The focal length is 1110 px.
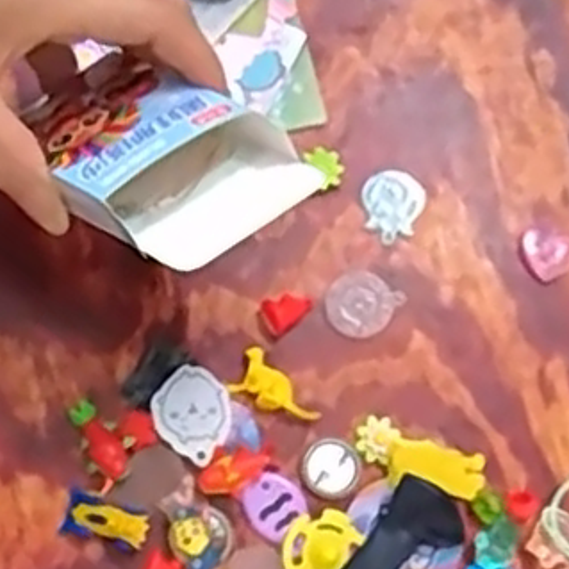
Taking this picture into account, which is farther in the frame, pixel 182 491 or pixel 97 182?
pixel 182 491

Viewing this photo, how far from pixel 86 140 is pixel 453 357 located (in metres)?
0.178

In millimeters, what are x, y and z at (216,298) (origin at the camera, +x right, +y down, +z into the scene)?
(-28, 6, 459)

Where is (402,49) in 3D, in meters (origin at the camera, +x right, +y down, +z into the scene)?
(0.052, -0.105, 0.505)

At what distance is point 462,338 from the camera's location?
470 millimetres

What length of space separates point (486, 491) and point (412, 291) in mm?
86

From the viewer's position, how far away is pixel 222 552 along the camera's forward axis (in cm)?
41.9

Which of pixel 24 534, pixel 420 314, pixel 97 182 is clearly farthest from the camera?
pixel 420 314

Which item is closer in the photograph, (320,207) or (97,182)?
(97,182)

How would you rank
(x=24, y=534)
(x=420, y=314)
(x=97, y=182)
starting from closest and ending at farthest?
(x=97, y=182)
(x=24, y=534)
(x=420, y=314)

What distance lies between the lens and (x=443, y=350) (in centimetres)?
46.6

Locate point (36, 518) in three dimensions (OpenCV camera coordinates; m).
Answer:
(-0.096, 0.091, 0.423)

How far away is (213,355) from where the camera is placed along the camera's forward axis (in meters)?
0.456

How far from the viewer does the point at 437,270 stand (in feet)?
1.564

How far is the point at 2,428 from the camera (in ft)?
1.407

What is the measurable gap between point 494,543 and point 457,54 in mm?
215

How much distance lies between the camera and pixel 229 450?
17.02 inches

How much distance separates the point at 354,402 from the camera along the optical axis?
453 millimetres

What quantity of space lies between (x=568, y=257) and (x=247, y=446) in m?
0.161

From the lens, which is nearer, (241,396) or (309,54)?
(241,396)

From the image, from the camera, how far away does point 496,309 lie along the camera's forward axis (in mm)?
476

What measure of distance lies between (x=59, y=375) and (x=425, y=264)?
0.524 feet

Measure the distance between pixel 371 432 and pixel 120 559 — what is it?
111 mm
